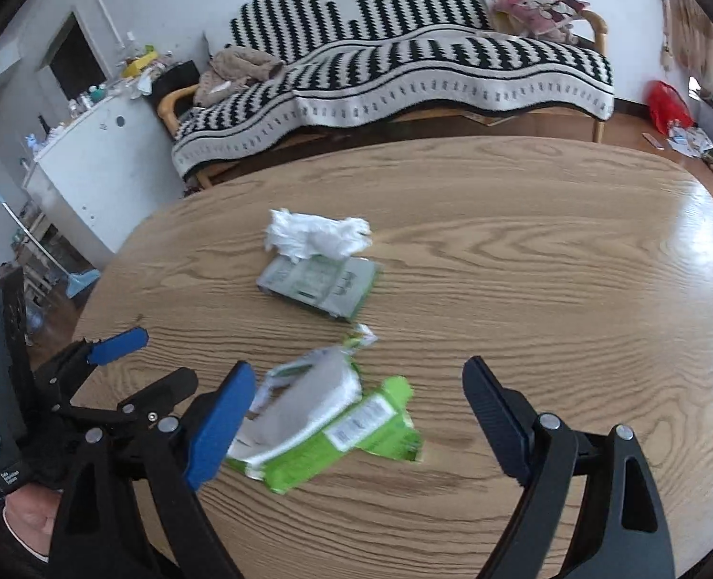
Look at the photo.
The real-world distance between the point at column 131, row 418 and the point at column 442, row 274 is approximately 9.4 inches.
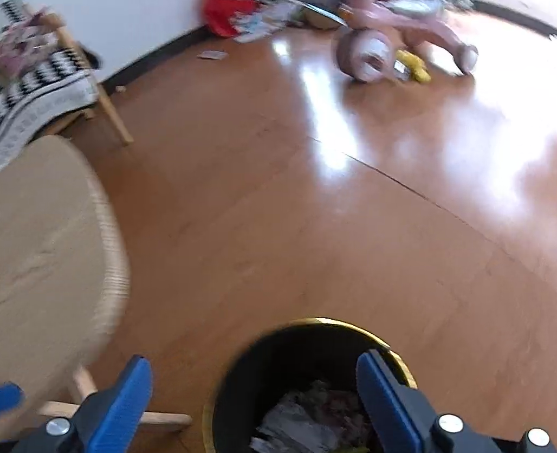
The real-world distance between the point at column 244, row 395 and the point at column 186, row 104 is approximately 48.6 inches.
